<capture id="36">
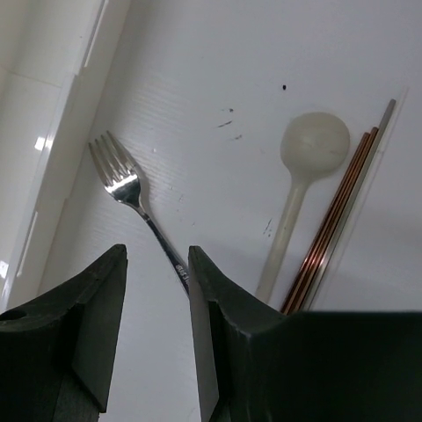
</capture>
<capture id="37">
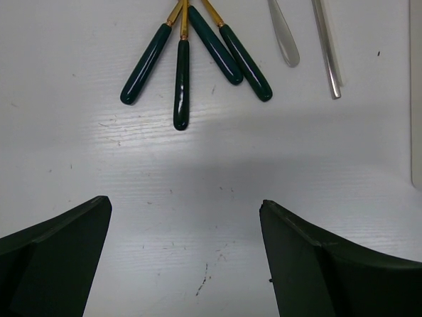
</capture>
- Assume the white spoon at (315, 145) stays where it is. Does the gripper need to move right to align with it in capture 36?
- Yes
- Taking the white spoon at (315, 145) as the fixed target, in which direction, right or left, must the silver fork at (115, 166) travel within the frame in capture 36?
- Right
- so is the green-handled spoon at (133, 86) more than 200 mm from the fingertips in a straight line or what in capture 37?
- No
